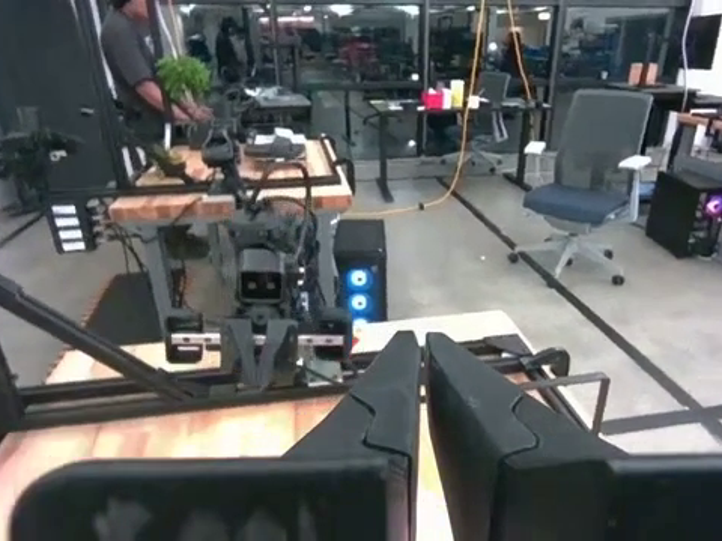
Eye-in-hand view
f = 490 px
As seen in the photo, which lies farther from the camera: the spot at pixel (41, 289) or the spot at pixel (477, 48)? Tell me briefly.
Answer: Looks like the spot at pixel (477, 48).
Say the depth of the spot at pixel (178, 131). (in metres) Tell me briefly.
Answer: Maybe 2.41 m.
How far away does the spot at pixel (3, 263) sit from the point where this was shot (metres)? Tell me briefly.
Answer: 3.29 m from the camera.
